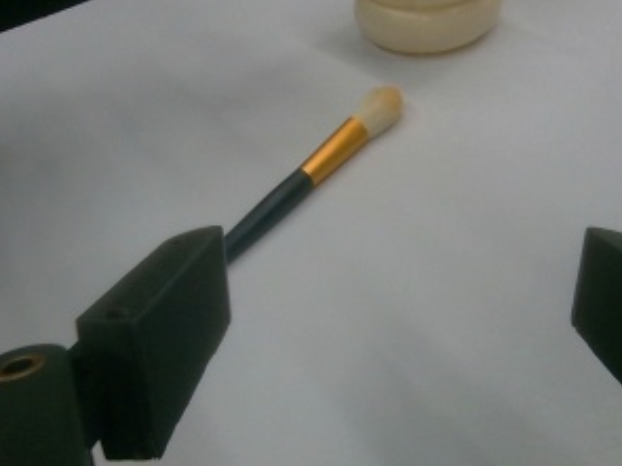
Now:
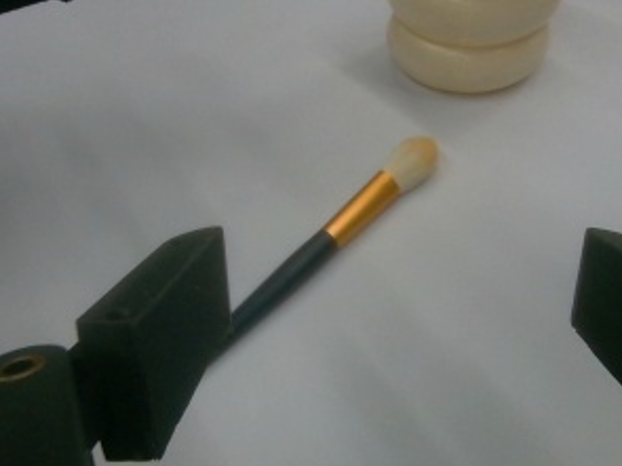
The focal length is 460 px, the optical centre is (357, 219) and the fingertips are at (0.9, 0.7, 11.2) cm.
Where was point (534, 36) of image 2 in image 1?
out of view
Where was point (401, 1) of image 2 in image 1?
out of view
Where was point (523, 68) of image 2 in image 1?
[480, 26]
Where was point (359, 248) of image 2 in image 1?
[332, 188]
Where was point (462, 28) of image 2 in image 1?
out of view
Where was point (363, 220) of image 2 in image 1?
[335, 161]
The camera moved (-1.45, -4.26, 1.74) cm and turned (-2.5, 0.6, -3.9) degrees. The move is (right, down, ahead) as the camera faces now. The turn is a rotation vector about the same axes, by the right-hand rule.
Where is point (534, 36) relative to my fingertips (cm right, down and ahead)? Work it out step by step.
Match in image 1: out of view, so can't triangulate
Depth by eye ≈ 26.7 cm
Right of the camera = (x - centre x) × depth / focal length = (534 - 357) × 26.7 / 460 = 10.3 cm
Down from the camera = (y - centre y) × depth / focal length = (36 - 219) × 26.7 / 460 = -10.6 cm
Offset = (right, down, depth) - fingertips = (10.3, -10.6, 26.7) - (0.9, 0.7, 11.2) = (9.4, -11.3, 15.5) cm
Would closing now pinch that exact spot? no
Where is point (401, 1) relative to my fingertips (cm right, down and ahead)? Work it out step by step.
Match in image 1: out of view, so can't triangulate
Depth by eye ≈ 26.4 cm
Right of the camera = (x - centre x) × depth / focal length = (401 - 357) × 26.4 / 460 = 2.5 cm
Down from the camera = (y - centre y) × depth / focal length = (1 - 219) × 26.4 / 460 = -12.5 cm
Offset = (right, down, depth) - fingertips = (2.5, -12.5, 26.4) - (0.9, 0.7, 11.2) = (1.6, -13.2, 15.2) cm
Would closing now pinch that exact spot? no
